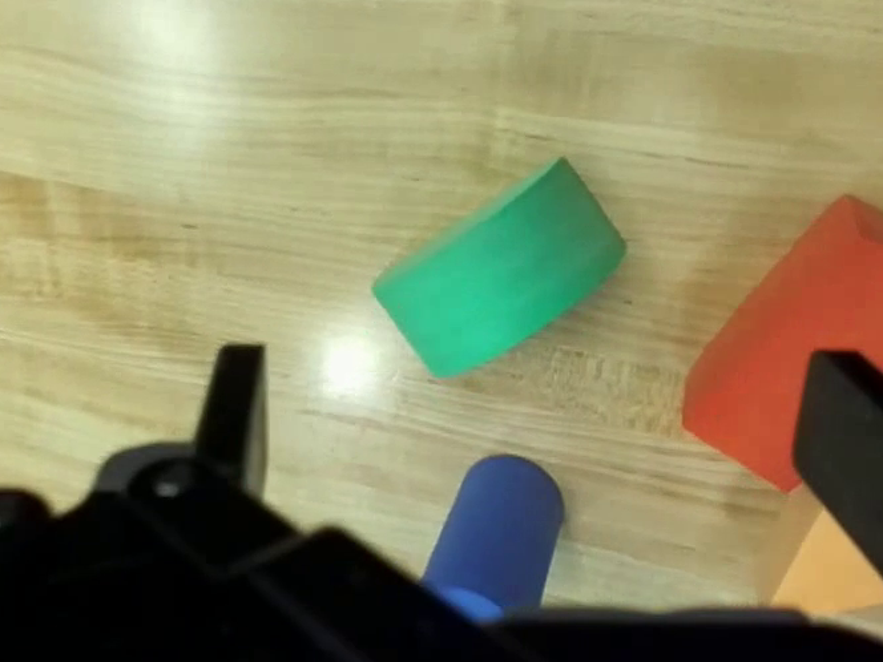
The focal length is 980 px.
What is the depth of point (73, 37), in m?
0.362
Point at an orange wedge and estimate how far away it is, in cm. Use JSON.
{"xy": [834, 569], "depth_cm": 28.5}
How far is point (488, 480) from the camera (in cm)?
34.5
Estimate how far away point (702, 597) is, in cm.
35.0
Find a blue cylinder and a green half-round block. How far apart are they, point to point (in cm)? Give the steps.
Blue cylinder: pixel (500, 531), depth ≈ 31.8 cm
Green half-round block: pixel (500, 271), depth ≈ 29.0 cm
Gap in the image plane ≈ 8.5 cm
Depth gap = 31.8 − 29.0 = 2.8 cm
Distance = √(gap in the image plane² + depth gap²) = √(8.5² + 2.8²) = 8.9 cm
